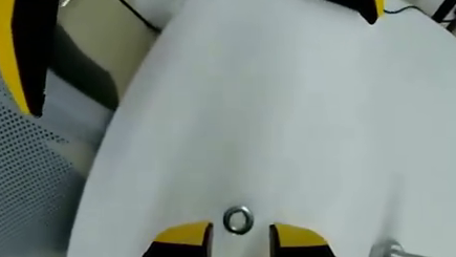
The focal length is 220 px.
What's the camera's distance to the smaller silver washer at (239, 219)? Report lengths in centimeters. Looks like 13.4 cm.
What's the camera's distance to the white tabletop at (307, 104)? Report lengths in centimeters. Looks like 15.8 cm.
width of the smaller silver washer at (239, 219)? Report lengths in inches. About 0.7 in.
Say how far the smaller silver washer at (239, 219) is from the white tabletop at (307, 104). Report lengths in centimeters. roughly 9.5 cm
